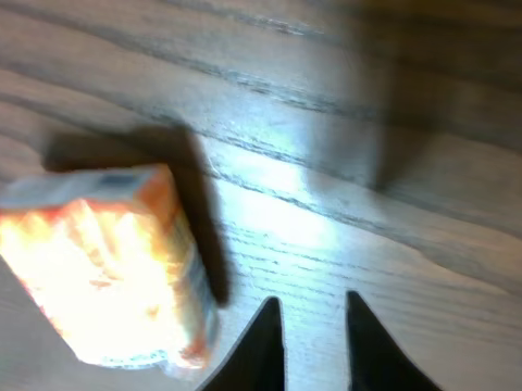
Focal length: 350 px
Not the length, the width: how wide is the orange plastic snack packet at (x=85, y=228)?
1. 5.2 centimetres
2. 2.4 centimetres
1. 5.2 centimetres
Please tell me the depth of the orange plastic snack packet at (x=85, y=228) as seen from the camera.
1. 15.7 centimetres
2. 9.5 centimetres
2. 9.5 centimetres
